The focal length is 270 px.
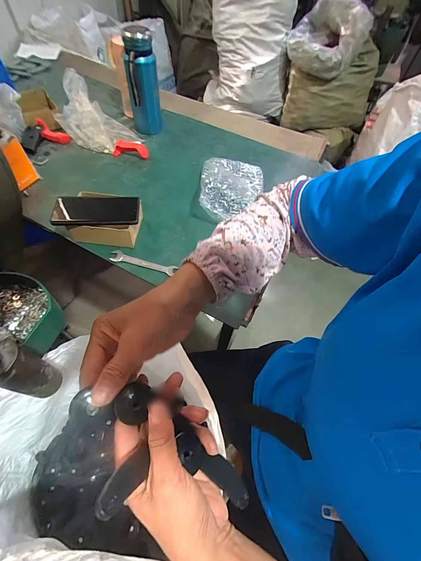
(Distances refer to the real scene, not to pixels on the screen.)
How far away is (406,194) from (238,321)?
1.098 ft

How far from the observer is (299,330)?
146.4 cm

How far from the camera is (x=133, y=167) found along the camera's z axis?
67.5 cm

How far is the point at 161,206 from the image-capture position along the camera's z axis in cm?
62.1

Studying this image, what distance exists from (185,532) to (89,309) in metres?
1.143

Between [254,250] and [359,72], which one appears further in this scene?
[359,72]

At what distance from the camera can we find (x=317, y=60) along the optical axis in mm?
1040

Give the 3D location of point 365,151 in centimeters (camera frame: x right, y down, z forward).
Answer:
(61.7, -51.5, 105.9)

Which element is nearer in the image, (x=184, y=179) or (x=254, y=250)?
(x=254, y=250)

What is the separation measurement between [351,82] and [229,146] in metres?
0.663

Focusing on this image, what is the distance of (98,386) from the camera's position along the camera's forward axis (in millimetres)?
218

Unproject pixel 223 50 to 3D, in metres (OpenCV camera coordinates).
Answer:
(0.055, -0.977, 1.129)

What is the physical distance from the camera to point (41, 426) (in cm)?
50.5

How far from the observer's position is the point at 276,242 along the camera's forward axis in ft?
1.081

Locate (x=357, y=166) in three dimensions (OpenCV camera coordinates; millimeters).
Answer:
(144, -111, 259)

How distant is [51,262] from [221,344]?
2.817 feet

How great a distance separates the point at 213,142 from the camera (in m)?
0.823

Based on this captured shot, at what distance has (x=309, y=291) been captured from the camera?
136.8cm

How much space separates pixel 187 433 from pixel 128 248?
1.264ft

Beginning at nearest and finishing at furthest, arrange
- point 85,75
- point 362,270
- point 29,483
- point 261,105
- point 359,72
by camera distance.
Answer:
point 362,270 → point 29,483 → point 85,75 → point 359,72 → point 261,105

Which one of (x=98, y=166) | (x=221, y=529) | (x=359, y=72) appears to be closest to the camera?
(x=221, y=529)

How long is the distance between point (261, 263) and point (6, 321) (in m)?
0.352

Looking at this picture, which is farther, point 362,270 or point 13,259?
point 13,259
